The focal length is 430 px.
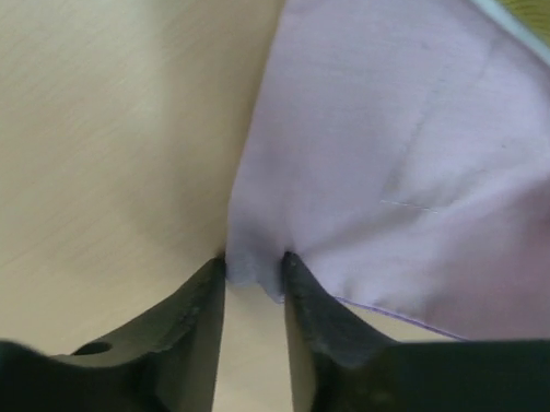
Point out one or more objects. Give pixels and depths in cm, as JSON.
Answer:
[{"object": "pillowcase", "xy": [410, 152], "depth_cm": 11.9}]

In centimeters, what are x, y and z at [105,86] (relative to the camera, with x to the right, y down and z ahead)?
(-4.2, -3.0, 10.7)

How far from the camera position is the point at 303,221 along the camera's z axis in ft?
0.432

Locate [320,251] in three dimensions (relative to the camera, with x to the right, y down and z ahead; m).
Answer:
(0.015, 0.015, 0.139)

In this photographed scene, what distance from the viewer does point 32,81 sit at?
0.106m

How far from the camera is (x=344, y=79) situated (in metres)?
0.108

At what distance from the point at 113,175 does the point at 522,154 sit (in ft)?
0.376

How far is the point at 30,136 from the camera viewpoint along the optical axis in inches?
4.48

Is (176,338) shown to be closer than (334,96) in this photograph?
Yes

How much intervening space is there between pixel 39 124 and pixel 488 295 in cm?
15.1

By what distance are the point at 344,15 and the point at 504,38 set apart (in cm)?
4.0

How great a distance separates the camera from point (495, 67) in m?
0.109

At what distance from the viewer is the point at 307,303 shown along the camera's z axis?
0.324 ft

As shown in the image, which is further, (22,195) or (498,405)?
(22,195)

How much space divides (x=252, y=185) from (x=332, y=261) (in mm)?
39

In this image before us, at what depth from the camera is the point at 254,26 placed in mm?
98

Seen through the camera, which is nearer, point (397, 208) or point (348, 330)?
point (348, 330)

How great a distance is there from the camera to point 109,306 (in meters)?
0.150
